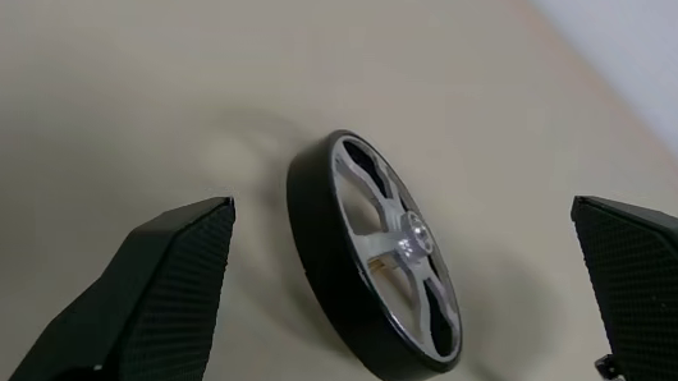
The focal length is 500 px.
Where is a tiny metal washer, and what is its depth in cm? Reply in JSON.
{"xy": [393, 317], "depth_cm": 13.4}
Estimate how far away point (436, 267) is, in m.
0.183
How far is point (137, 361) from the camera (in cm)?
6.1
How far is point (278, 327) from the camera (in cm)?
14.7
